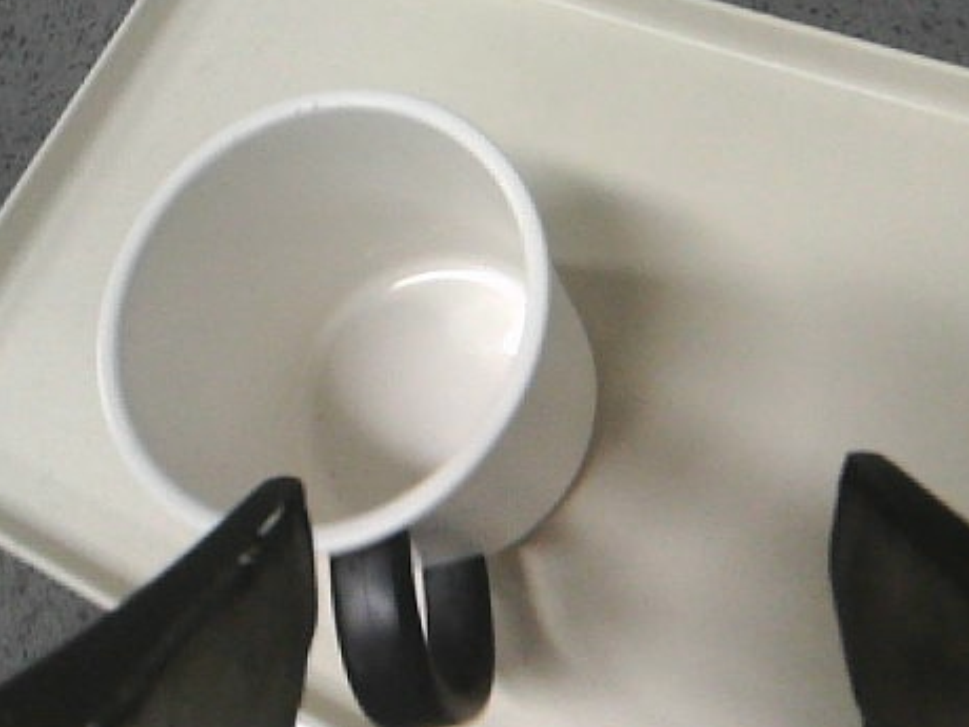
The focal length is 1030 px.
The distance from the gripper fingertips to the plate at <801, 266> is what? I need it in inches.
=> Roughly 6.9 inches
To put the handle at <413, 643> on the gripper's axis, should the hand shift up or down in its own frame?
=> Down
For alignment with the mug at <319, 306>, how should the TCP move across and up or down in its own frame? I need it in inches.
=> 2.8 inches to the left; 1.6 inches down
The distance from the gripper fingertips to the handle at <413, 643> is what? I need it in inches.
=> Roughly 3.5 inches
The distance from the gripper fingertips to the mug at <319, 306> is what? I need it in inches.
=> Roughly 7.3 inches
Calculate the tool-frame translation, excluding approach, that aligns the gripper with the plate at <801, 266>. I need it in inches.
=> 2.3 inches to the right; 1.1 inches down
